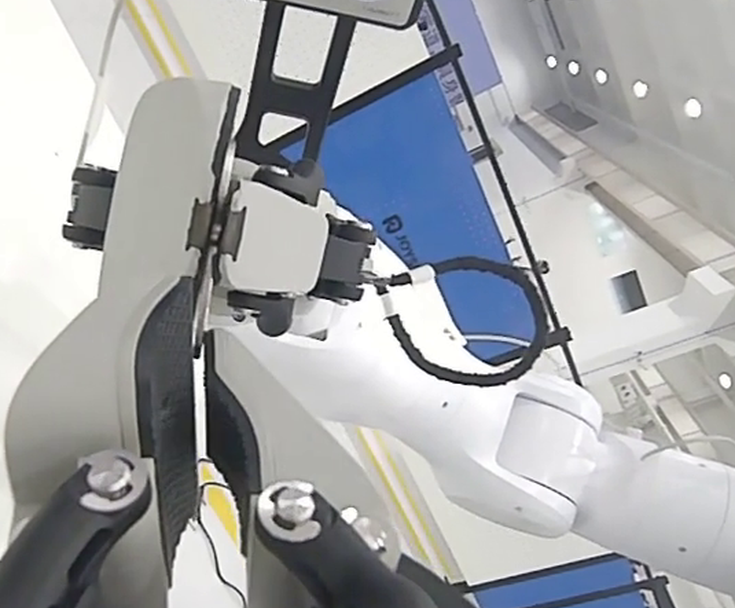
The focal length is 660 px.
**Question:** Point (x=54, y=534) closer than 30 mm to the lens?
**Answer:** no

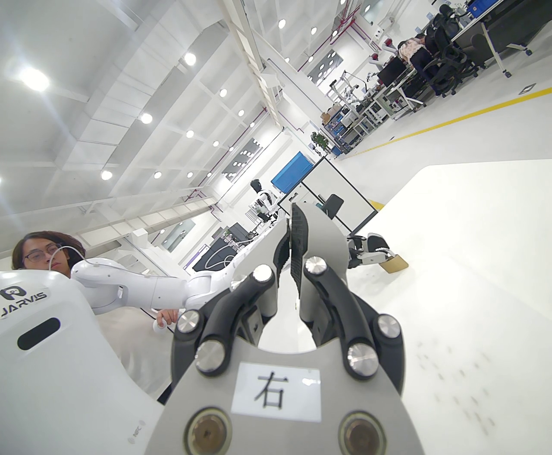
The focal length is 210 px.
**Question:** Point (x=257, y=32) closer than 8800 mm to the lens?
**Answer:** yes

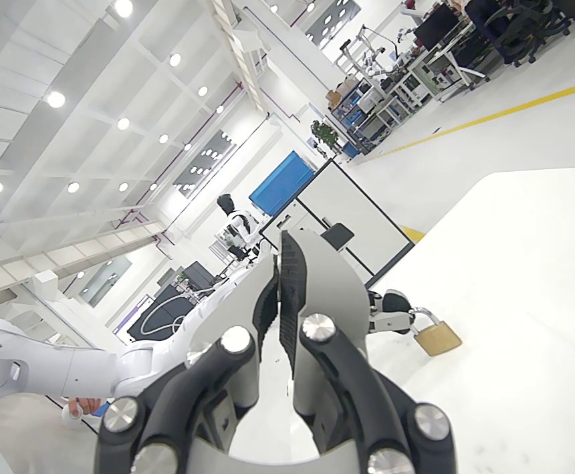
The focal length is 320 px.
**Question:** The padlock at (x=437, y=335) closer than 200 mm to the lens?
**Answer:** no

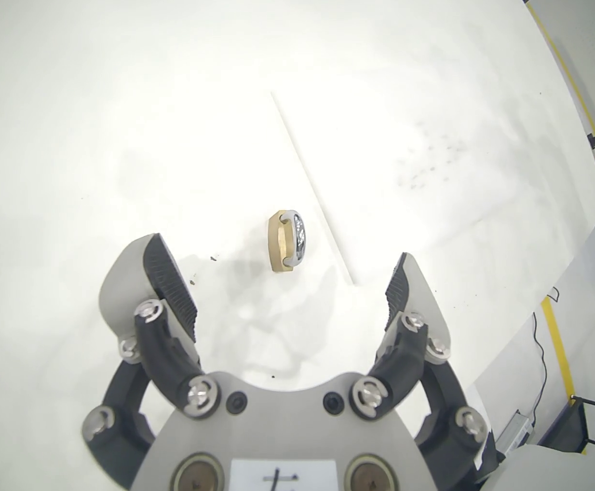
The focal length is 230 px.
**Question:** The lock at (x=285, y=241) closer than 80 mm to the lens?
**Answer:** no

